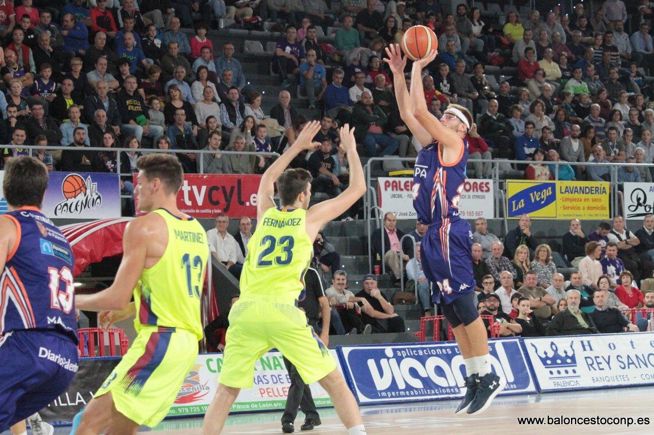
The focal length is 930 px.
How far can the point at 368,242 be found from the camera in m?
17.1

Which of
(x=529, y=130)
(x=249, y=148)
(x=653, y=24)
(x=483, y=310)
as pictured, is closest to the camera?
(x=483, y=310)

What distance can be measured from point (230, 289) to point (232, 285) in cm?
11

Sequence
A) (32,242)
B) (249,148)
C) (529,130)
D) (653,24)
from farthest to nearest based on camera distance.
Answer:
(653,24), (529,130), (249,148), (32,242)

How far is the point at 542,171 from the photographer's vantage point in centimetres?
1996

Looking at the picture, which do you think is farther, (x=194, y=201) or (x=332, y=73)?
(x=332, y=73)

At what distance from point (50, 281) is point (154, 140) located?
11971 mm

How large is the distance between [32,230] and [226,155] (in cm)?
1166

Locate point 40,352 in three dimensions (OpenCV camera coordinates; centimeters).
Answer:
(-154, 73, 500)

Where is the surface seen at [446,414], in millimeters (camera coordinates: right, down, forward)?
(1442, 2373, 11230)

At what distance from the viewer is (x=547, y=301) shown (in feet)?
52.2

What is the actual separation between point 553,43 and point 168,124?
1266cm

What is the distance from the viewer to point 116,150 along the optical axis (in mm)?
15552

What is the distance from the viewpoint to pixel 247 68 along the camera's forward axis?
21672 millimetres

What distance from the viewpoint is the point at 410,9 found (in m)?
25.2

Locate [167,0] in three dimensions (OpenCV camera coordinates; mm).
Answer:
(-3524, -4793, 20554)

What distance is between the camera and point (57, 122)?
16189 millimetres

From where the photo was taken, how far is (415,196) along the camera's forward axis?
8063mm

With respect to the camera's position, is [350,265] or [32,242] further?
[350,265]

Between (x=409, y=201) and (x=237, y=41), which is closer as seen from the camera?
(x=409, y=201)

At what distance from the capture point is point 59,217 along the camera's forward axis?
570 inches

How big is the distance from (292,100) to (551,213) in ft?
20.2

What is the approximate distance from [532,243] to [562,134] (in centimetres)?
544
